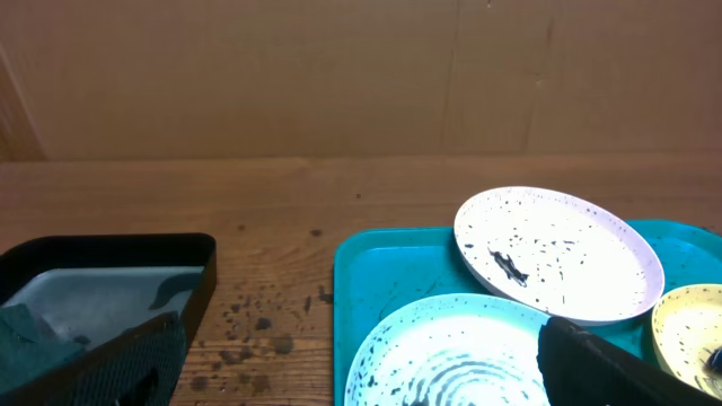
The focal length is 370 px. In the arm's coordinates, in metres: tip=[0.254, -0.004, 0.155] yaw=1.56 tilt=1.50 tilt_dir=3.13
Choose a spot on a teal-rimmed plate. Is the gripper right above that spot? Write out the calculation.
Teal-rimmed plate: at (451, 351)
Where the gripper would land: below the image
Gap right in the image ≈ 0.071 m
Gap up in the image ≈ 0.119 m
Image right, in the arm's axes = (cos(yaw), sin(yaw)) = (cos(1.56), sin(1.56)) = (0.011, 1.000)
Image up, in the arm's axes = (-sin(yaw), cos(yaw)) = (-1.000, 0.011)
Move = gap right · image right + gap up · image up = 0.071 · (0.011, 1.000) + 0.119 · (-1.000, 0.011) = (-0.118, 0.072) m
Goal = tip + move = (0.254, -0.004) + (-0.118, 0.072) = (0.136, 0.068) m
Length of the move = √((-0.118)² + 0.072²) = 0.138 m
Lined up (within 0.02 m)? 0.138 ≥ 0.02, so no
